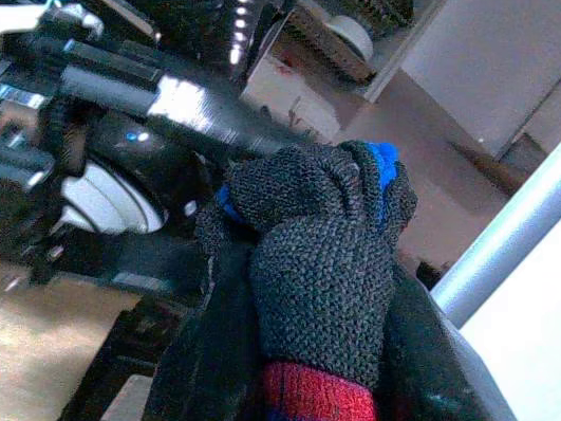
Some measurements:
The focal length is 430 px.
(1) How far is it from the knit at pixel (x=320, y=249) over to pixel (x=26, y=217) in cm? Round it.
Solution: 8
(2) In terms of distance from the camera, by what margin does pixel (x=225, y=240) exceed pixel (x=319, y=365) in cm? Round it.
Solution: 3
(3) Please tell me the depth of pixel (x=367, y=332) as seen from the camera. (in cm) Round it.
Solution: 6
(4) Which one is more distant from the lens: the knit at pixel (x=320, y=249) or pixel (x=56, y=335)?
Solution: pixel (x=56, y=335)
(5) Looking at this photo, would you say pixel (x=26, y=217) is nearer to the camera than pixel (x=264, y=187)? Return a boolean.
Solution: false
